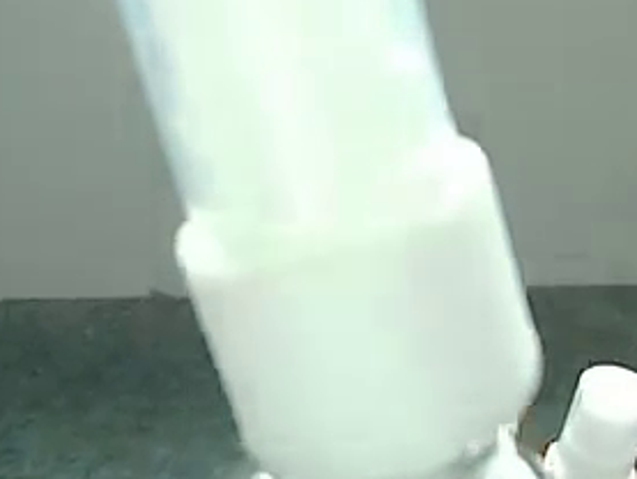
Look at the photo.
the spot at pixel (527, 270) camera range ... 54.5cm
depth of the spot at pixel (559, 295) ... 54.2cm
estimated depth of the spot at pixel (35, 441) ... 43.2cm
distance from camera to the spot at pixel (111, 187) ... 50.6cm
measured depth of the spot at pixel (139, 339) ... 49.8cm
